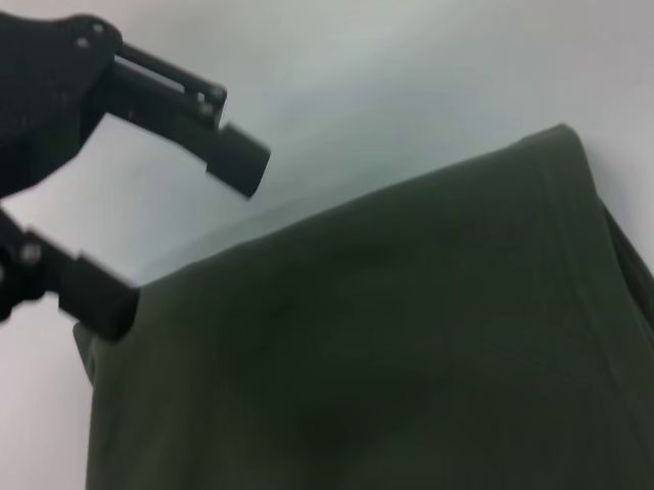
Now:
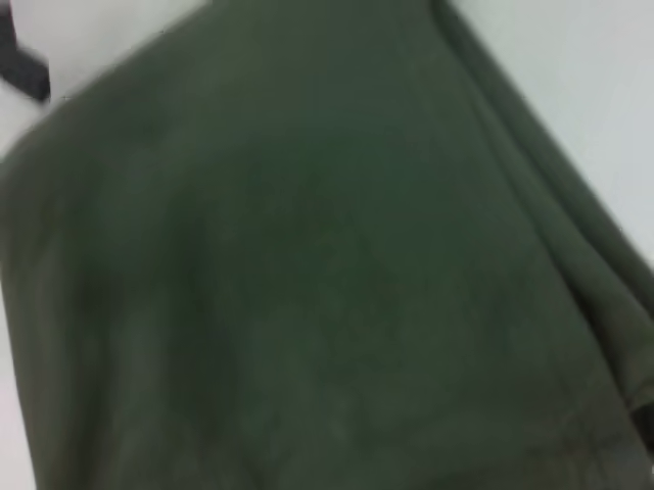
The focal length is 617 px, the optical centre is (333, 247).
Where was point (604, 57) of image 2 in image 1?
out of view
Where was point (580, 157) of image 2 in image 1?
out of view
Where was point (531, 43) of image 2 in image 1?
out of view
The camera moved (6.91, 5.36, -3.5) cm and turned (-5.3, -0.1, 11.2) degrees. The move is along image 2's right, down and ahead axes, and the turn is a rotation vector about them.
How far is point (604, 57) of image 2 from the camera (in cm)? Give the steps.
Same point in image 1: out of view, so can't triangulate
Depth by eye ≈ 26.0 cm
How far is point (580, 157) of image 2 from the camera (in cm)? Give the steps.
Same point in image 1: out of view, so can't triangulate
Depth by eye ≈ 25.6 cm
